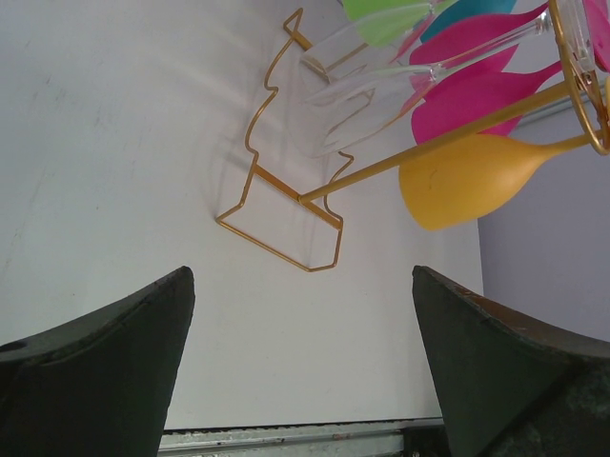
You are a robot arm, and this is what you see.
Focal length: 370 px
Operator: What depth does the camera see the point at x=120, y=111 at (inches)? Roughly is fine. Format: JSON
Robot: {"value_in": 14}
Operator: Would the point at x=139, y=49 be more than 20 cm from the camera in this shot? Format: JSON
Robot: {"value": true}
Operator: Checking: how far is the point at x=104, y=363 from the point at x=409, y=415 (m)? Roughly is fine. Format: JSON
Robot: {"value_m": 0.60}
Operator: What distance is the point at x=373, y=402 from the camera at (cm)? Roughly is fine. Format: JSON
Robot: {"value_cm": 53}
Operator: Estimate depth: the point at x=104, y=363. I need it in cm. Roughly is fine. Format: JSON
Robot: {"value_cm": 8}
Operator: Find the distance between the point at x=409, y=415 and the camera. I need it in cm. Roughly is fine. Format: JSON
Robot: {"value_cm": 58}
